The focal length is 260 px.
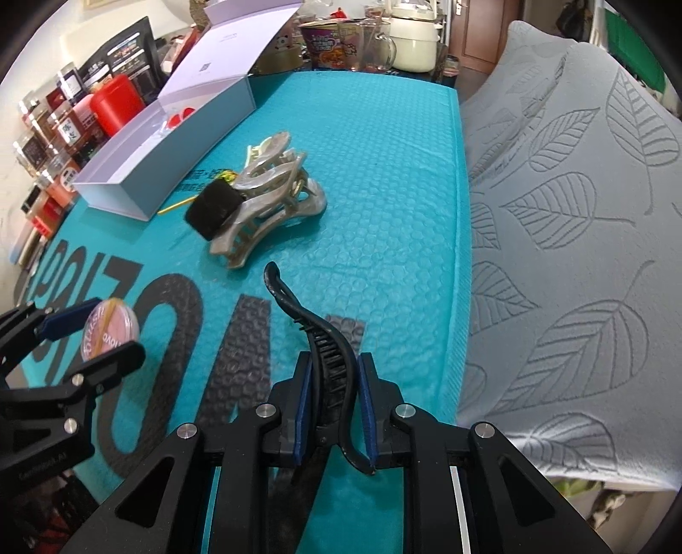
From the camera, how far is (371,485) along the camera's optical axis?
0.108 m

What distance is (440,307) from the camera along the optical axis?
0.147 m

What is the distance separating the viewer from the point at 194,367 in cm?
14.9

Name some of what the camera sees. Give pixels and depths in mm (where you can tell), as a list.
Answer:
- grey leaf-pattern cushion [576,213]
- black hair clip [324,341]: 115 mm

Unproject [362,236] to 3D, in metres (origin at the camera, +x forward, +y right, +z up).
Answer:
(0.177, 0.018, 0.037)

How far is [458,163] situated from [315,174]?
129mm

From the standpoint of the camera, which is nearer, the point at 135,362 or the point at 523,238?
the point at 135,362

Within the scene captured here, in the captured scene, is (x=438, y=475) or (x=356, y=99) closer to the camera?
(x=438, y=475)

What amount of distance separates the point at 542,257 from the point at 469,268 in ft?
0.415

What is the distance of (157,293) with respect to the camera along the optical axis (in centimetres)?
17.6

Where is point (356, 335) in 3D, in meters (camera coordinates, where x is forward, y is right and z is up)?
(0.148, 0.012, -0.025)

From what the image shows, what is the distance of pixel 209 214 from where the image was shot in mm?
150

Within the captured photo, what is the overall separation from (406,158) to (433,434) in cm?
21.7

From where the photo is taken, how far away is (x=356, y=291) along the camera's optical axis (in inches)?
6.30

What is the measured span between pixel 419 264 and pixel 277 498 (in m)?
0.164

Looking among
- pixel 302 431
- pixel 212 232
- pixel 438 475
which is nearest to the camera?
pixel 438 475

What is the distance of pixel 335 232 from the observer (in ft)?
0.595

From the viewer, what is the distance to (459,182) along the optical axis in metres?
0.186
